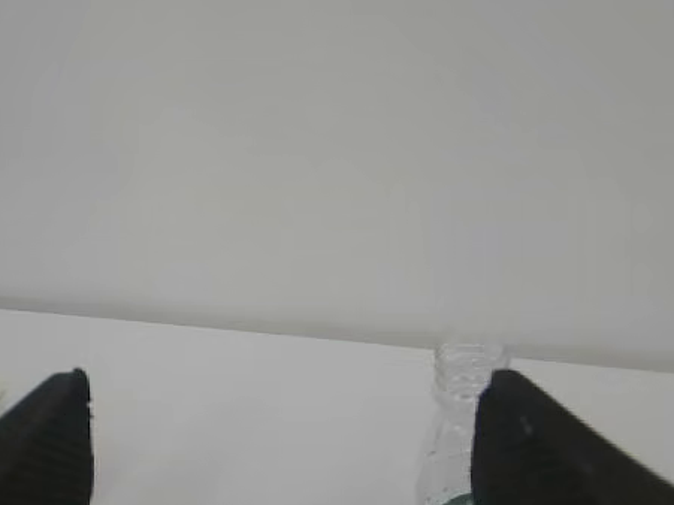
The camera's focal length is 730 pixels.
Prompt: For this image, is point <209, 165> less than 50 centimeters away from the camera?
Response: No.

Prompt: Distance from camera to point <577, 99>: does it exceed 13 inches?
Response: Yes.

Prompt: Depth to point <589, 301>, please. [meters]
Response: Around 0.555 meters.

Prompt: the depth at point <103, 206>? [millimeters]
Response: Around 640 millimeters.

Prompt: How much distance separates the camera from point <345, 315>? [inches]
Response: Around 24.5 inches.

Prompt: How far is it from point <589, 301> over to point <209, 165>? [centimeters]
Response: Around 30.9 centimeters.

